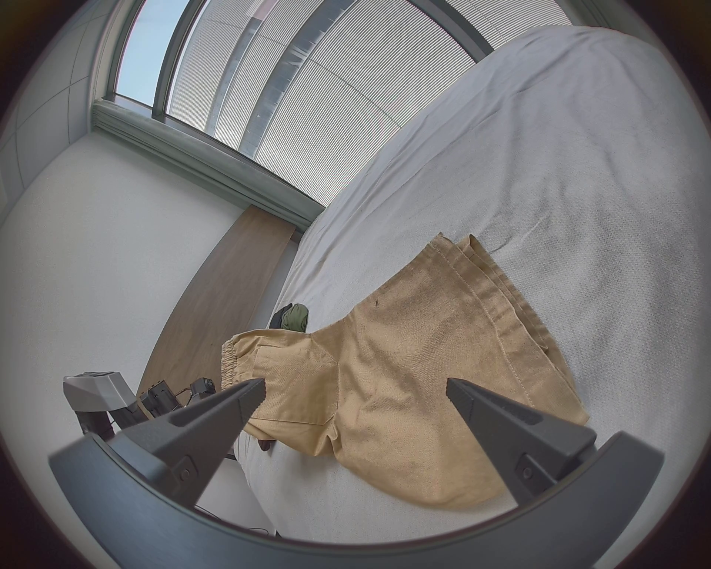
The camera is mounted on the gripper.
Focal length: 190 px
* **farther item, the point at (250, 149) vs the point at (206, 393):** the point at (250, 149)
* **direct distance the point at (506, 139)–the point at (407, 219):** 9 inches
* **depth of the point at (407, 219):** 13 inches
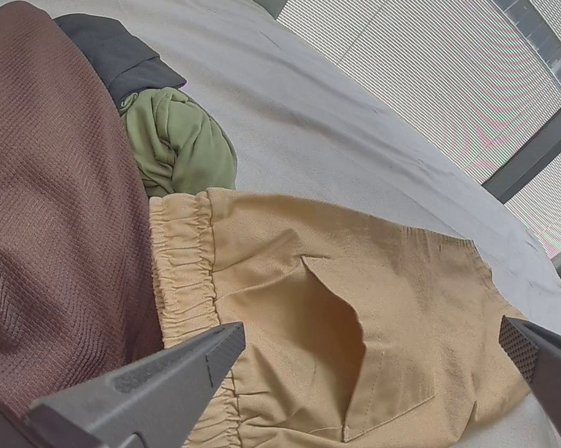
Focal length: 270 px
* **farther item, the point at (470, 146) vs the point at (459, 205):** the point at (470, 146)
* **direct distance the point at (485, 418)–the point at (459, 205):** 22 inches
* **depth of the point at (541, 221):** 43 inches
